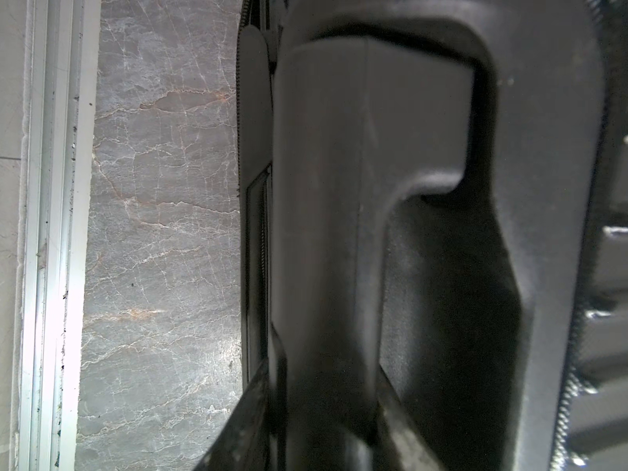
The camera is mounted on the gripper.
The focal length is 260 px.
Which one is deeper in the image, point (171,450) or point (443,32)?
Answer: Point (171,450)
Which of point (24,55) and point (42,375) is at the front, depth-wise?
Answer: Point (24,55)
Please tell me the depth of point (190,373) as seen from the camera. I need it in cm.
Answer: 27.7 cm
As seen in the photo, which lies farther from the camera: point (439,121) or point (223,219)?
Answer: Point (223,219)
